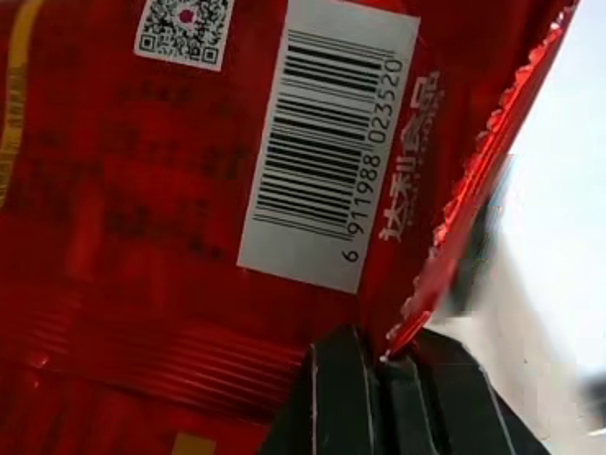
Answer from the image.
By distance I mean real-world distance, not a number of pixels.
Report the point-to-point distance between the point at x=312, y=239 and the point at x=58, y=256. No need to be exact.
About 2 in
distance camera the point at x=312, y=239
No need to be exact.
About 4 in
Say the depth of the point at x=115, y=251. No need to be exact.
About 4 in
